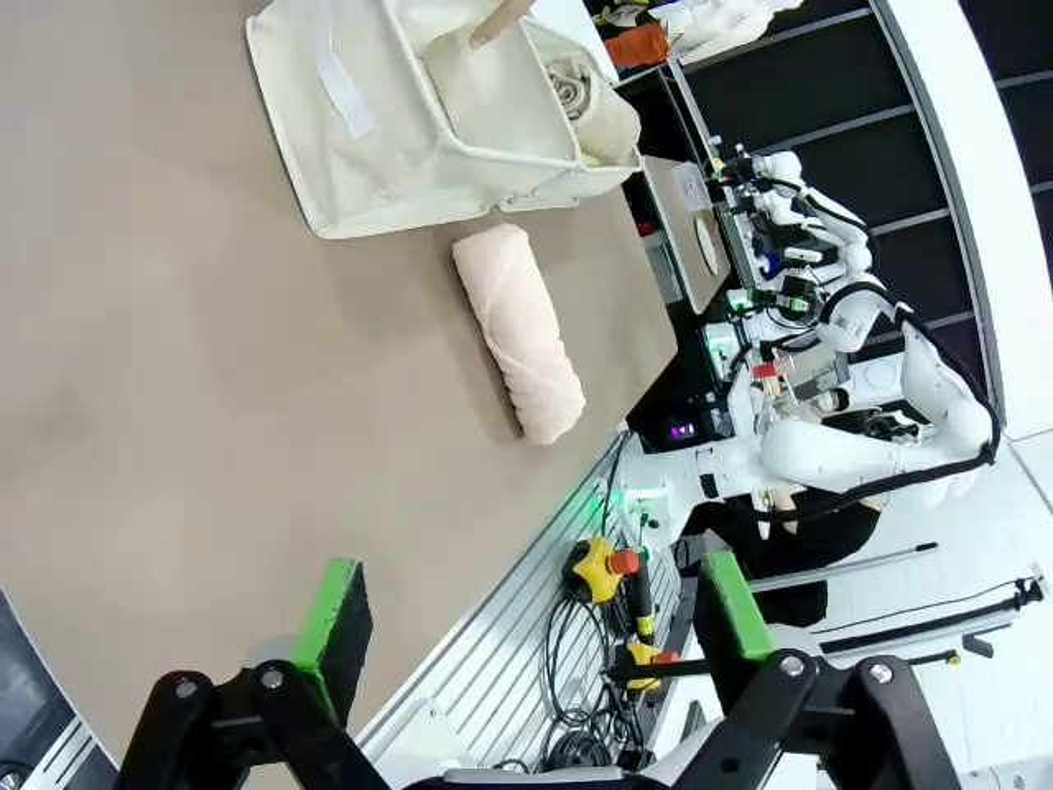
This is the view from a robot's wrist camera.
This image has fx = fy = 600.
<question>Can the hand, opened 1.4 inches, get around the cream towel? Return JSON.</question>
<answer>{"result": false}</answer>
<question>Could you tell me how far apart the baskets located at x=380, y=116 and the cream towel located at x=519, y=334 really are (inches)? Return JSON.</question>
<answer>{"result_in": 9.8}</answer>
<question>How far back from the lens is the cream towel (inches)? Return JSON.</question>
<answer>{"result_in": 21.9}</answer>
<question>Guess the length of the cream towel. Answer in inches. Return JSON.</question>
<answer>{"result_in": 8.2}</answer>
